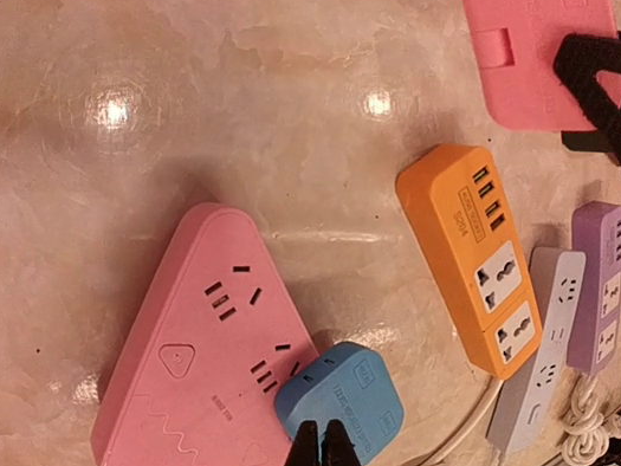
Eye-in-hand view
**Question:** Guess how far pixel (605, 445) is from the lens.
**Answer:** About 0.347 meters.

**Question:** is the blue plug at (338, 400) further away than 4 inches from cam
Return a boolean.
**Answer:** True

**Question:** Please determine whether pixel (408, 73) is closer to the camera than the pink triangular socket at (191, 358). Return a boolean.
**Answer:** False

